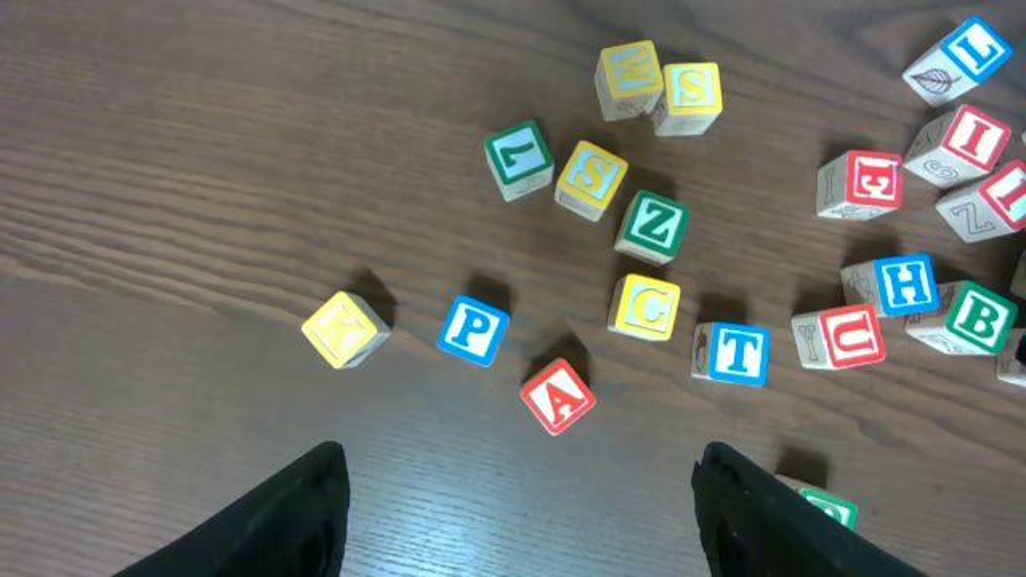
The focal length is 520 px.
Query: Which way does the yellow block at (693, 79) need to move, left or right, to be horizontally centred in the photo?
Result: left
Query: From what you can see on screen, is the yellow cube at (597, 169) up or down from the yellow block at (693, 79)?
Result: down
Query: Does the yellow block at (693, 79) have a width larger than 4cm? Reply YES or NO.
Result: NO
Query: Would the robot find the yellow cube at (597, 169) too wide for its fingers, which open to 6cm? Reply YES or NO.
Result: NO
